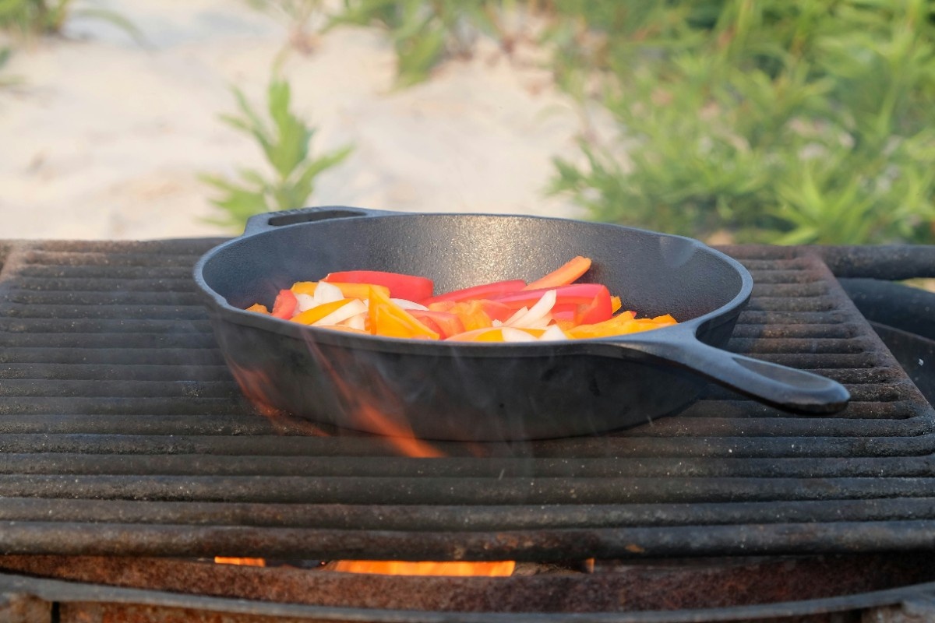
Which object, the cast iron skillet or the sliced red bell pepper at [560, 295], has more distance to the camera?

the sliced red bell pepper

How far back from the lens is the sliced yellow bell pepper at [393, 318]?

about 750mm

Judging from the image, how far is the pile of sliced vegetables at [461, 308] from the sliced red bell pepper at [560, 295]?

about 62mm

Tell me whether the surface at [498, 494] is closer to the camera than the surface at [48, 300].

yes

